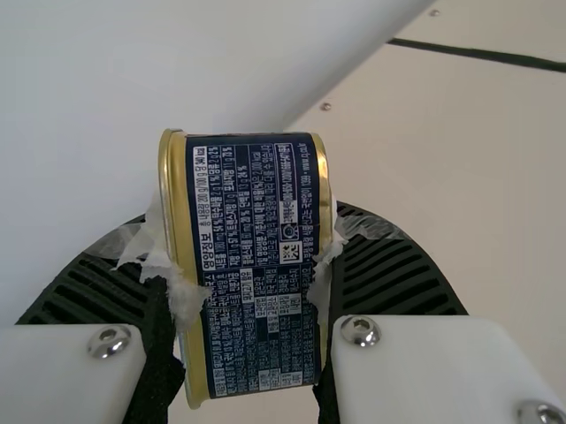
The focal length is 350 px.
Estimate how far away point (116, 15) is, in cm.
29.9
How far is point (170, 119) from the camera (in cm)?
36.8
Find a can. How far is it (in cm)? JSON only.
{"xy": [246, 198], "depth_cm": 9.8}
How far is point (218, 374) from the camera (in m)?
0.11
